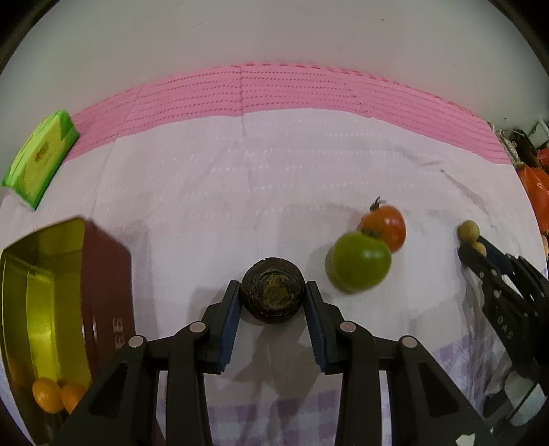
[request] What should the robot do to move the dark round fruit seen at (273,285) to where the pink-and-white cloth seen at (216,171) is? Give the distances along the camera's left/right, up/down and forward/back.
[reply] 1.8 inches to the left, 3.0 inches up and 2.2 inches forward
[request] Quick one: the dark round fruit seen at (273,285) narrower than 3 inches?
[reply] Yes
